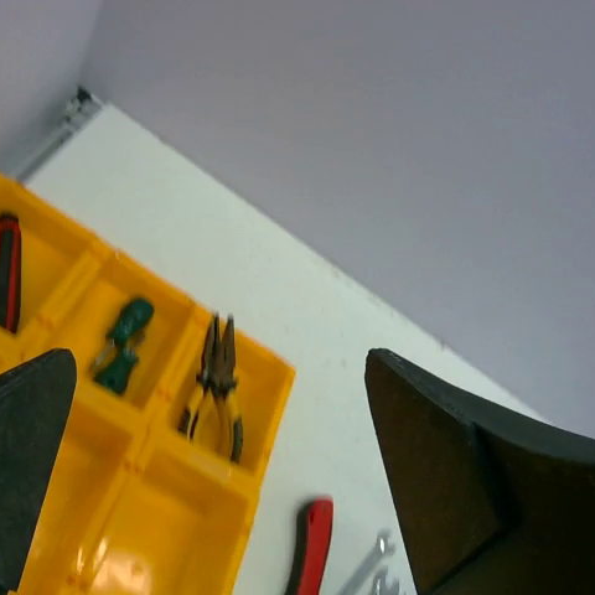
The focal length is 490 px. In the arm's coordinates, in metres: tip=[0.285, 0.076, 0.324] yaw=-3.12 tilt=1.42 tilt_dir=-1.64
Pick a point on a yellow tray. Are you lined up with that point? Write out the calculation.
Yellow tray: at (148, 513)
Spot straight below the gripper: (29, 493)
Error right in the image ≈ 0.108 m
Error up in the image ≈ -0.010 m
Image right, in the arm's axes = (cos(yaw), sin(yaw)) = (cos(-3.12), sin(-3.12)) = (-1.000, -0.022)
Image up, in the arm's axes = (-sin(yaw), cos(yaw)) = (0.022, -1.000)
Move = error right × image right + error up × image up = 0.108 × (-1.000, -0.022) + (-0.010) × (0.022, -1.000) = (-0.108, 0.008) m
Goal = tip + move = (0.285, 0.076) + (-0.108, 0.008) = (0.177, 0.084) m
Distance to move = √((-0.108)² + 0.008²) = 0.108 m
Lined up (within 0.02 m)? 0.108 ≥ 0.02, so no
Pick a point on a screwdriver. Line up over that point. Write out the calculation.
Screwdriver: at (136, 315)
Spot straight below the gripper: (29, 493)
Error right in the image ≈ 0.068 m
Error up in the image ≈ 0.177 m
Image right, in the arm's axes = (cos(yaw), sin(yaw)) = (cos(-3.12), sin(-3.12)) = (-1.000, -0.022)
Image up, in the arm's axes = (-sin(yaw), cos(yaw)) = (0.022, -1.000)
Move = error right × image right + error up × image up = 0.068 × (-1.000, -0.022) + 0.177 × (0.022, -1.000) = (-0.064, -0.178) m
Goal = tip + move = (0.285, 0.076) + (-0.064, -0.178) = (0.221, -0.102) m
Distance to move = √((-0.064)² + (-0.178)²) = 0.189 m
Lined up before the move (within 0.02 m)? 0.189 ≥ 0.02, so no
